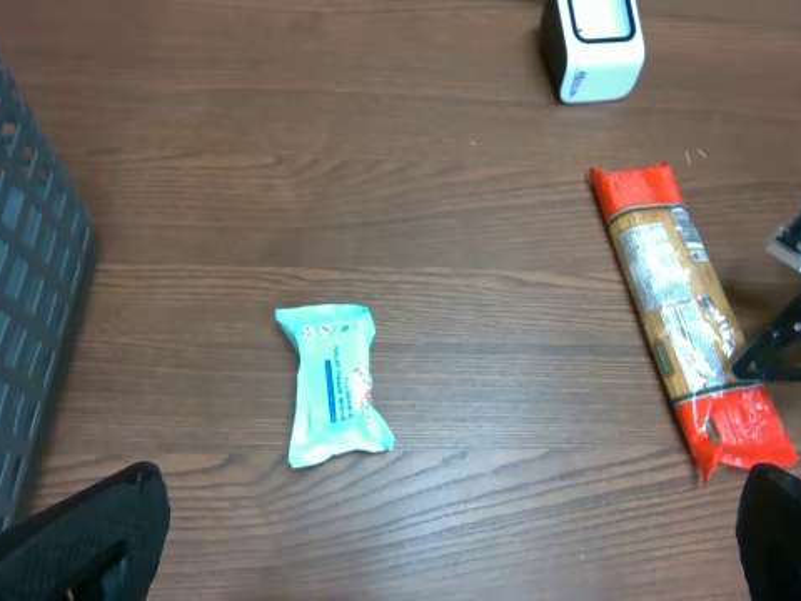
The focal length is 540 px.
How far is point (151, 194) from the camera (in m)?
0.493
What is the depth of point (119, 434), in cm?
40.9
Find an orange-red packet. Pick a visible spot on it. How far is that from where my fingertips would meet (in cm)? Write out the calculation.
Where the fingertips would meet: pixel (438, 493), depth ≈ 9.5 cm
Orange-red packet: pixel (726, 411), depth ≈ 44.3 cm
Forward = object depth - fingertip depth = 44.3 - 9.5 = 34.8 cm
Right of the fingertips ≈ 23.3 cm
Down from the fingertips ≈ 5.6 cm
Distance = √(forward² + right² + down²) = √(34.8² + 23.3² + 5.6²) = 42.3 cm
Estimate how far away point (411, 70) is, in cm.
59.3
